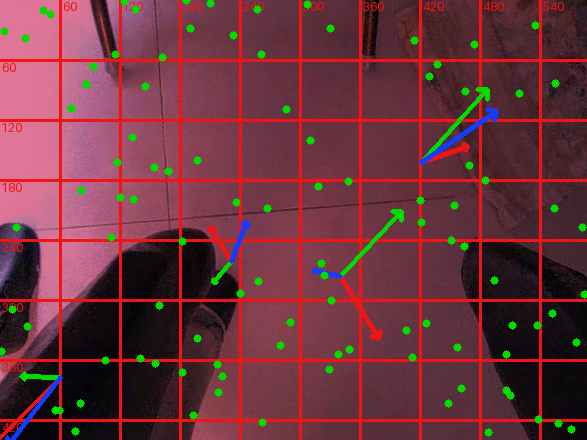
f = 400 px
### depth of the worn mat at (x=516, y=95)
670 millimetres

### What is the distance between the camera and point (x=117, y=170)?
612 millimetres

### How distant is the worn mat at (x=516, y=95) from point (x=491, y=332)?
714 millimetres

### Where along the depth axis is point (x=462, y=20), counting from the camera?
671 millimetres

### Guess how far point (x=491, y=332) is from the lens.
88 millimetres

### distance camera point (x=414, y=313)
625 millimetres

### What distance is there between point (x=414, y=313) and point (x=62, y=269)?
540 millimetres

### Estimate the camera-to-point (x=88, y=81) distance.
623 millimetres

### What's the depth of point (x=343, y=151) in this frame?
643 millimetres

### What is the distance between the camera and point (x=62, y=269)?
596 millimetres

